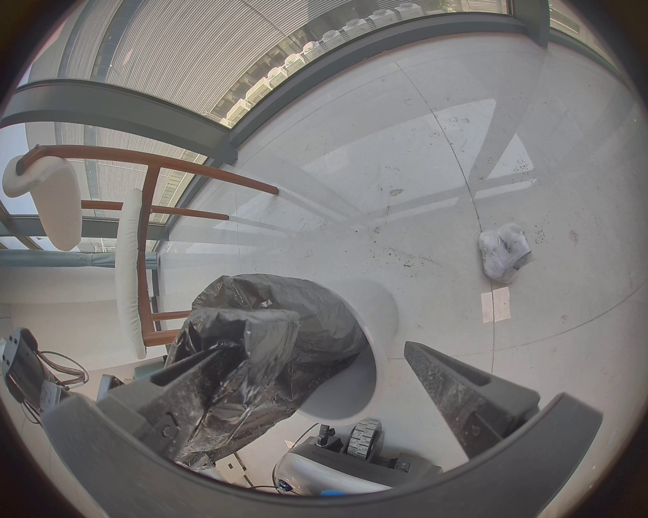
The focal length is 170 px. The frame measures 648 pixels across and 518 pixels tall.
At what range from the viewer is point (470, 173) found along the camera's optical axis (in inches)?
11.11

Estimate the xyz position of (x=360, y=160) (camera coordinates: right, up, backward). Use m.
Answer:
(0.099, 0.266, -0.421)

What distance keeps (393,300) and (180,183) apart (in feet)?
4.768

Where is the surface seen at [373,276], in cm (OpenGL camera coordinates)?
(12.2, -3.9, -41.0)

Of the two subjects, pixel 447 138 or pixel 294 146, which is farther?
pixel 294 146

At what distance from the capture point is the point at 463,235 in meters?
0.301

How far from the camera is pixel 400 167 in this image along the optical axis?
14.42 inches

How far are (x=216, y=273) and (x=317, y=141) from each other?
78.8 cm

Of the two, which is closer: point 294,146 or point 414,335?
point 414,335

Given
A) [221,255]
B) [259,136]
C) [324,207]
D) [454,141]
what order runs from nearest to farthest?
[454,141] → [324,207] → [259,136] → [221,255]

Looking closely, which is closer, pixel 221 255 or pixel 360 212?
pixel 360 212

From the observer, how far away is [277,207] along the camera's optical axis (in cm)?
58.3

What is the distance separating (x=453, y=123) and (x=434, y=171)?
0.145 m

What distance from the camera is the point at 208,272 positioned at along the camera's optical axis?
891 mm

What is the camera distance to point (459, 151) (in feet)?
0.949

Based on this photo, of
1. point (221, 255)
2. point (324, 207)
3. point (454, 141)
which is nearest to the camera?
point (454, 141)

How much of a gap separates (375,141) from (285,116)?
16.88 inches

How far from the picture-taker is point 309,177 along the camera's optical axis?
50.8cm

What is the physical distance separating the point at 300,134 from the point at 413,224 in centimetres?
48.7

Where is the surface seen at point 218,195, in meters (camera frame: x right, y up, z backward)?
(-0.567, 0.349, -0.827)

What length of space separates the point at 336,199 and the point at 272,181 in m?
0.294

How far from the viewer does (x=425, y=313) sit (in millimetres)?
344

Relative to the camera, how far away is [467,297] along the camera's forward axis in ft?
0.972
